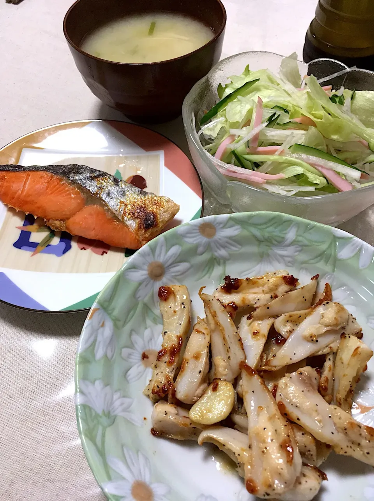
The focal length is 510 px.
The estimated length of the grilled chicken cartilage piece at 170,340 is 2.4 inches.
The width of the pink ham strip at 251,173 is 0.2 inches.
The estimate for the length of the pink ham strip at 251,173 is 1.7 inches.
